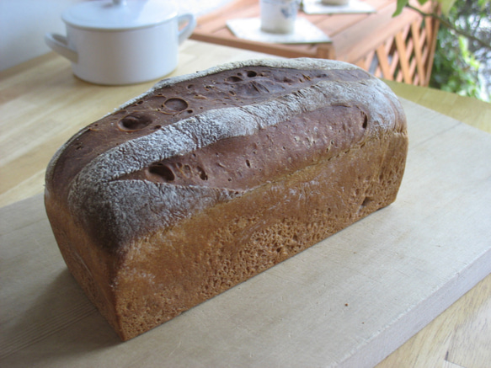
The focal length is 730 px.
> What's the range from the camera to the pot handle seen at (61, 46) (inches)?
34.8 in
